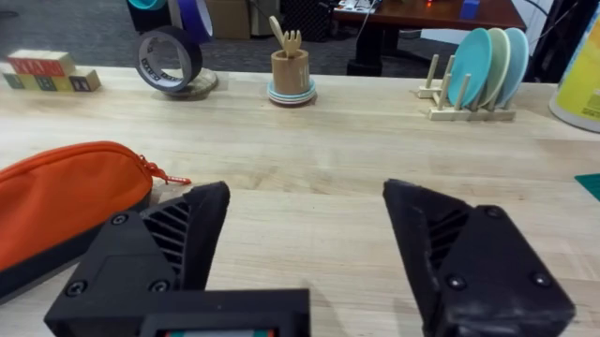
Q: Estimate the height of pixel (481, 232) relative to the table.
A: It's 8.1 in up.
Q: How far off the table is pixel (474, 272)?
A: Its height is 8.2 in.
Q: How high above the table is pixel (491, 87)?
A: It's 2.3 in up.
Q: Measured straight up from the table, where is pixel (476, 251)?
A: Its height is 8.2 in.
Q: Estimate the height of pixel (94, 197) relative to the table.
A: Its height is 1.9 in.
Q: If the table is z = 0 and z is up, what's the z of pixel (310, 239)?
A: Its height is 0.0 in.
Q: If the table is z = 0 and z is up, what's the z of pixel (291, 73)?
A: It's 2.2 in up.
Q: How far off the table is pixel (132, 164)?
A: It's 2.2 in up.
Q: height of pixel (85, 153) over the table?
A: Its height is 3.3 in.
